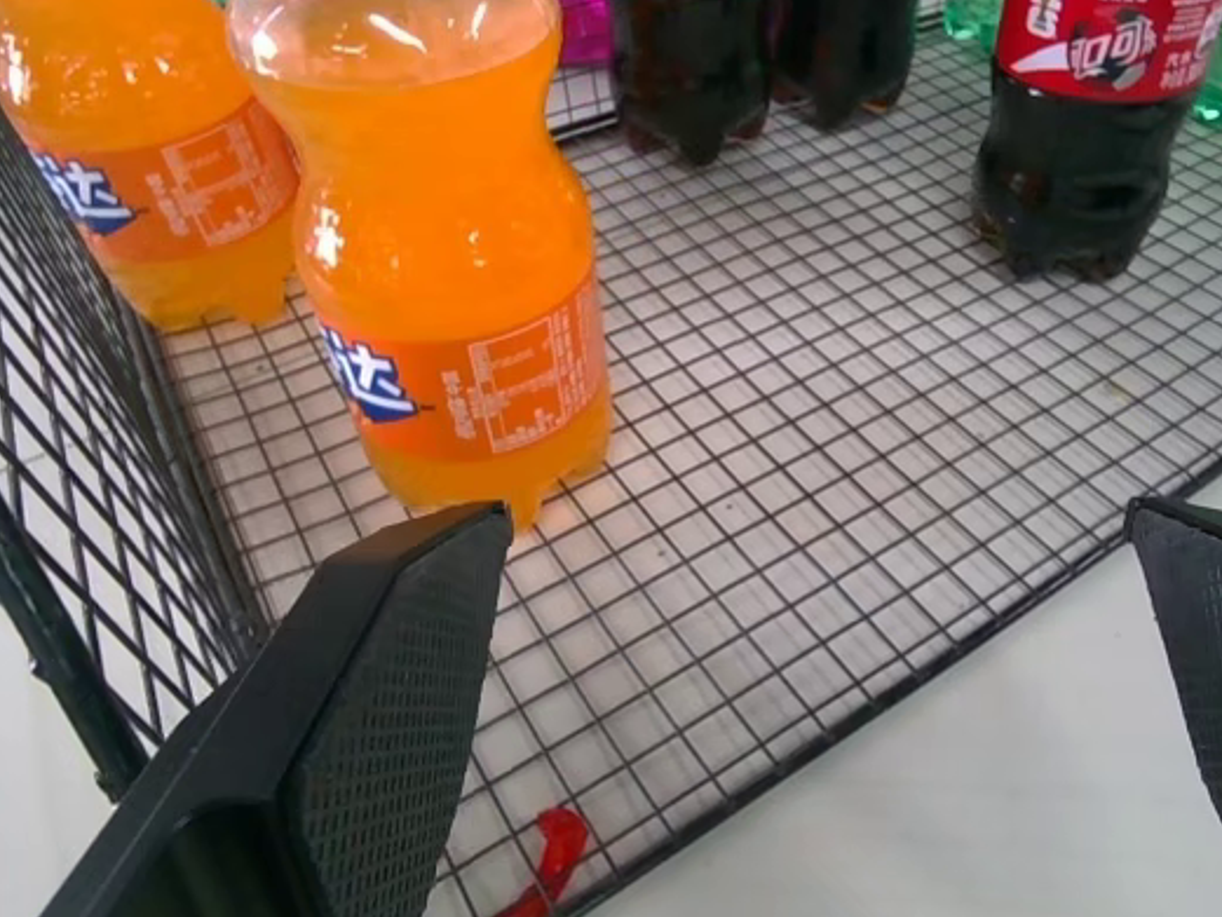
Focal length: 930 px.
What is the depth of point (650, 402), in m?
0.270
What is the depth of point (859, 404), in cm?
26.8
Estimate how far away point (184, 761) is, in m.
0.061
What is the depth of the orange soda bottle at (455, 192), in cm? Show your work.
Actual size ≈ 5.7 cm
Opposite edges: (296, 218), (576, 174)
Size in pixels = √((576 − 296)² + (218 − 174)²) = 283 px
Distance from the camera = focal length × actual size / size in pixels = 930 × 5.7 / 283 = 18.7 cm
